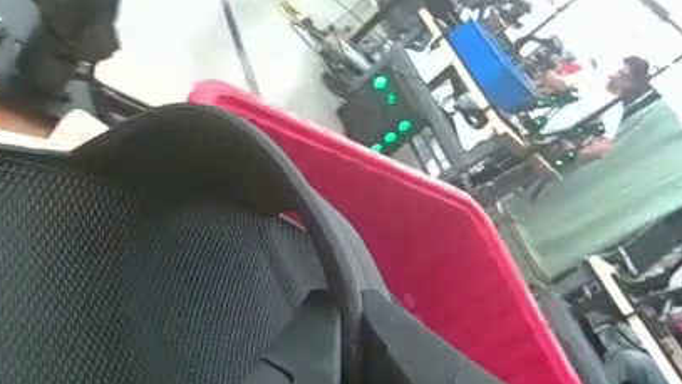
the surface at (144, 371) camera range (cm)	14
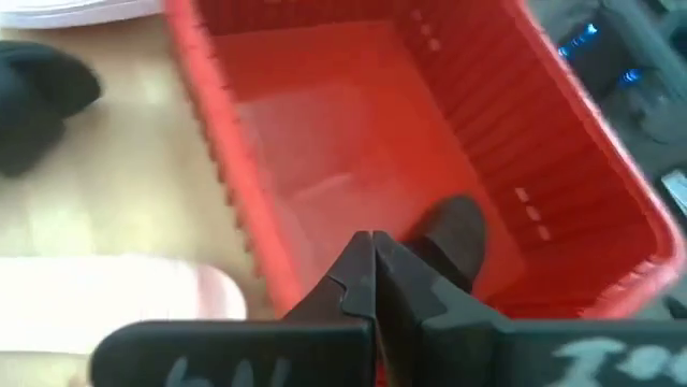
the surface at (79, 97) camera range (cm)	38
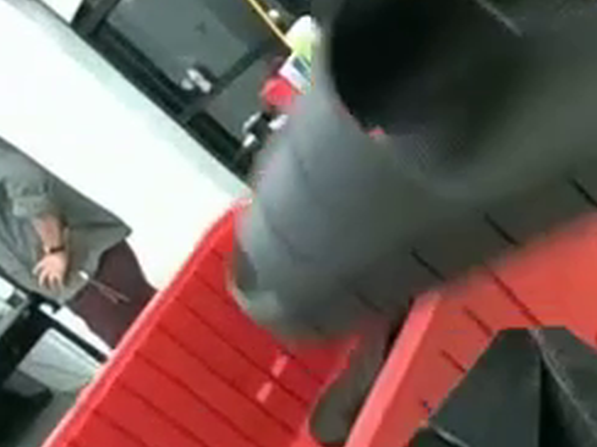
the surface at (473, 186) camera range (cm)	20
